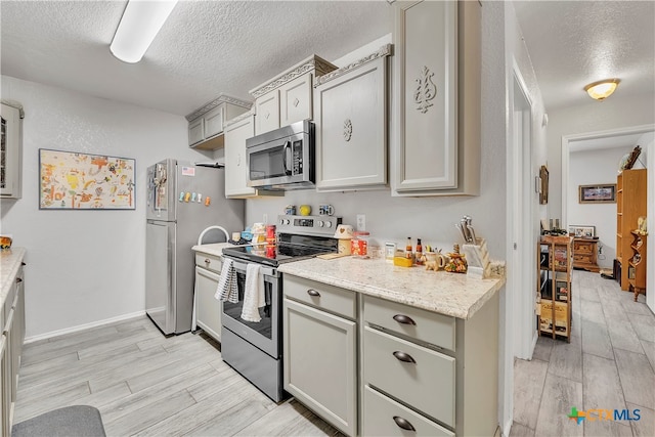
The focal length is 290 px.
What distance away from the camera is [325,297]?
156cm

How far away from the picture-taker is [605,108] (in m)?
3.44

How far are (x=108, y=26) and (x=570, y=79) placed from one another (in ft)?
13.0

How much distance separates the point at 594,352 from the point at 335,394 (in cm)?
240

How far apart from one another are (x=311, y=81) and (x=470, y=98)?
3.72ft

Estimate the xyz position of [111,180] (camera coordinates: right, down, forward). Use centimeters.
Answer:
(-239, -42, 323)

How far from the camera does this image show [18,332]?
2.08 metres

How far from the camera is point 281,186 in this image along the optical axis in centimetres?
248

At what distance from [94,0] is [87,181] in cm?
198

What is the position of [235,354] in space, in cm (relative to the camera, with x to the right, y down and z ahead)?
(-70, 104, 225)

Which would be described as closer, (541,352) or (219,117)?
(541,352)

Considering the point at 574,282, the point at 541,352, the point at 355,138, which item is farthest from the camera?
the point at 574,282

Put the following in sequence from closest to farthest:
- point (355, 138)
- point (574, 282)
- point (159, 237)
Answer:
point (355, 138) → point (159, 237) → point (574, 282)

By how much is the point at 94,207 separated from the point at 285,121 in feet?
7.82

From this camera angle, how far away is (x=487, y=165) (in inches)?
63.0

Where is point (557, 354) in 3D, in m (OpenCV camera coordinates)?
(1.93, 1.14, 2.46)

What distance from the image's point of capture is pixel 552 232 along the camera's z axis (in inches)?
121

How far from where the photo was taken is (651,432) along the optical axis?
1614mm

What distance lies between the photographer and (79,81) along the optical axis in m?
2.78

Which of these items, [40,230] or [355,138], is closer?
[355,138]

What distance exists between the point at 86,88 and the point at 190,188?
146 cm

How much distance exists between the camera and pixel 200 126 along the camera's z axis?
11.6 ft

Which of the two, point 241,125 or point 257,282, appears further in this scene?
point 241,125
